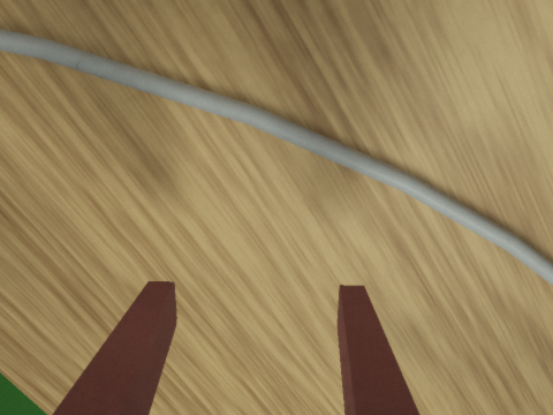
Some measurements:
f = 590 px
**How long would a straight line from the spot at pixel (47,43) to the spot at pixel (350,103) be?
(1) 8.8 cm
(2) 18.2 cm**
1

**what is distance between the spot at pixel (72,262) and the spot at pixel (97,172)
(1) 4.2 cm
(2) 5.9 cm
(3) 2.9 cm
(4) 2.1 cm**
1

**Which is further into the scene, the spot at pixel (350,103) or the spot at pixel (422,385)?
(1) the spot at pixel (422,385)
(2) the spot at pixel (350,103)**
1

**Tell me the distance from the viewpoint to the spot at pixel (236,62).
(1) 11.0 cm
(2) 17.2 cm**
2

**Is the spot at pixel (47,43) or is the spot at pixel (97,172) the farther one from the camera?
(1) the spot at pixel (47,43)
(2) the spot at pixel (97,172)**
2

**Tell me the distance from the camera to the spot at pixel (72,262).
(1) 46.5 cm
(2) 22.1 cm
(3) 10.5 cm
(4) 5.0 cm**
2

